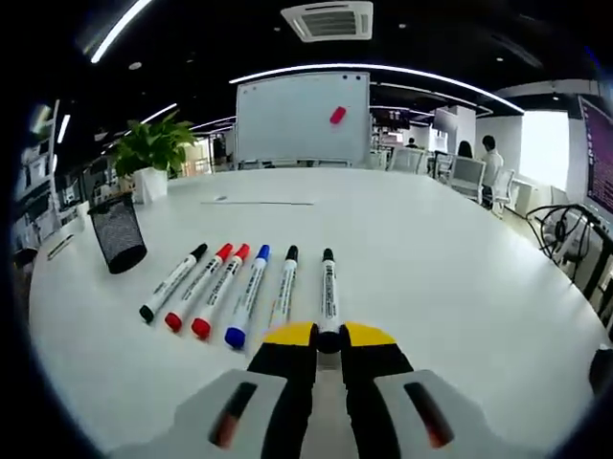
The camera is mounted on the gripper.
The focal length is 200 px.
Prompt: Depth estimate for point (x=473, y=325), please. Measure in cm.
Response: roughly 11.9 centimeters

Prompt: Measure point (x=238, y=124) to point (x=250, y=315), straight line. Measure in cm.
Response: roughly 141.8 centimeters

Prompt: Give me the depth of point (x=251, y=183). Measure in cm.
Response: roughly 64.6 centimeters

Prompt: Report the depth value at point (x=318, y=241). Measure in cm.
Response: roughly 26.4 centimeters

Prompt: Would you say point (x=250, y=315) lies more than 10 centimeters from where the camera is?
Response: yes

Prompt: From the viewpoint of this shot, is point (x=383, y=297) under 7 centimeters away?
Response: no

